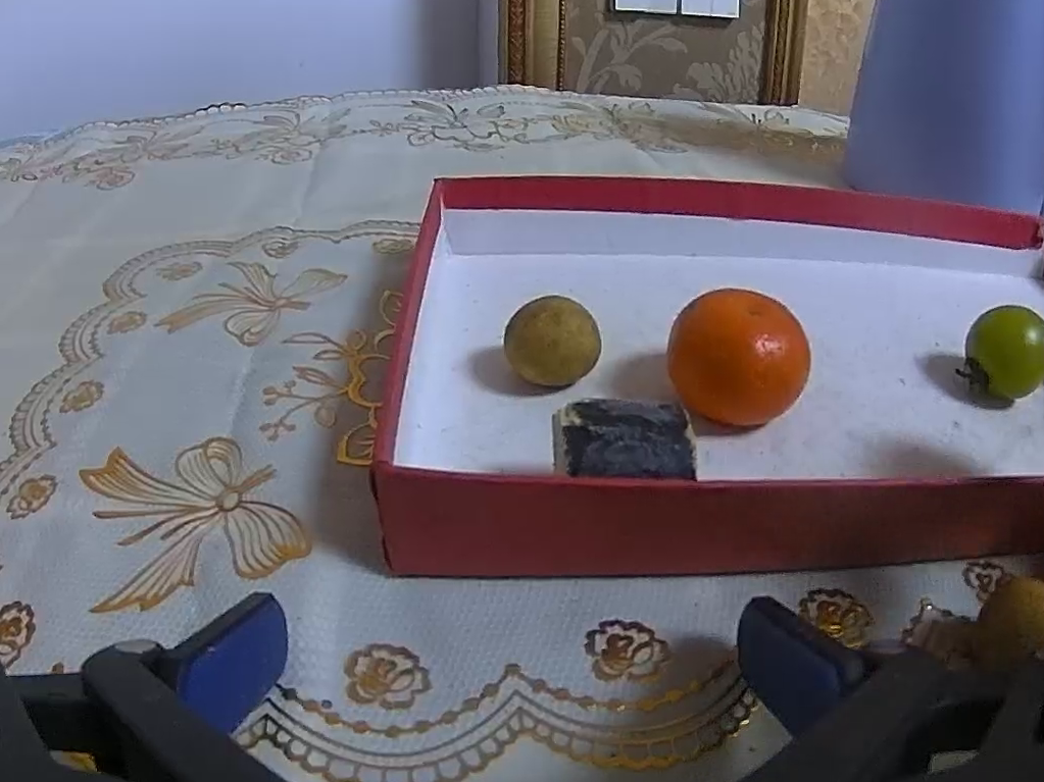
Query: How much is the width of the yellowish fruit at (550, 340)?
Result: 2.8 cm
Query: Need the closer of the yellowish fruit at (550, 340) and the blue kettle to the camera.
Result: the yellowish fruit
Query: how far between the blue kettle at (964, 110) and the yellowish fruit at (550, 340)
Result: 30.8 cm
